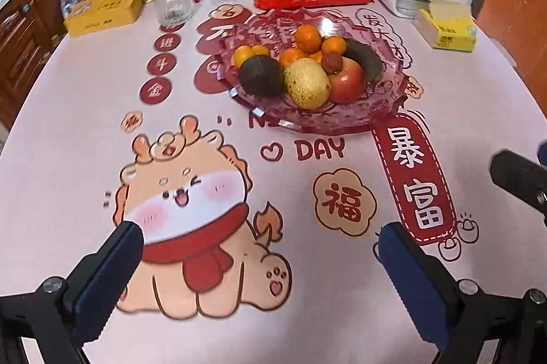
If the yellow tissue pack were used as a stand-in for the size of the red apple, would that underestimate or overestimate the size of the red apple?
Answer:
overestimate
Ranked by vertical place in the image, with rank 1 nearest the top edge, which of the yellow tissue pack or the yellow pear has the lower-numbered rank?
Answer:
the yellow tissue pack
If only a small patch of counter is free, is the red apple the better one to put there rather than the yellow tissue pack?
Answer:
yes
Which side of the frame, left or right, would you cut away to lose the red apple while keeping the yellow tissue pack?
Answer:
left
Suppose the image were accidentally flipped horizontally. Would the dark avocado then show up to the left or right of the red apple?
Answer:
right
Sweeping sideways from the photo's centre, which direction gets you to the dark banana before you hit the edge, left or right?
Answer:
right
